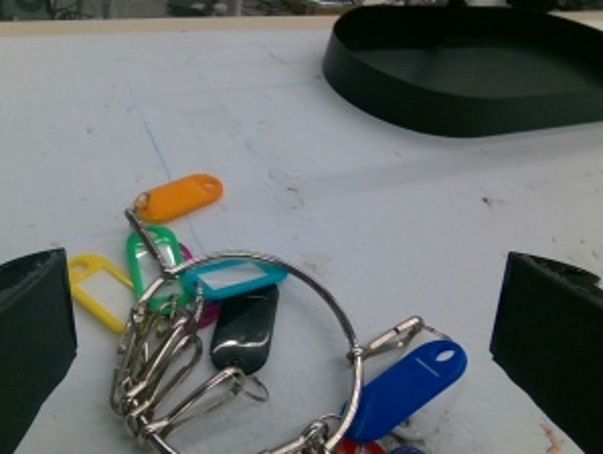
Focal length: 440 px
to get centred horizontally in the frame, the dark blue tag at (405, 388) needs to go left.
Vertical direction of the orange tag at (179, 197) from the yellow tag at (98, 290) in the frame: up
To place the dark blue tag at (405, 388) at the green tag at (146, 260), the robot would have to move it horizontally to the left in the image.
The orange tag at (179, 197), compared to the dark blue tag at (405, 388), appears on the left side in the image.
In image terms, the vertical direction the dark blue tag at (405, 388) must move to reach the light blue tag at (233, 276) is up.
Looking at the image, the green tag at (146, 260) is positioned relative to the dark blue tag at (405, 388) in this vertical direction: up.
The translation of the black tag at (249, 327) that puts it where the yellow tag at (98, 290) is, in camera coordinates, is 6 centimetres to the left, 1 centimetre up and 1 centimetre forward.
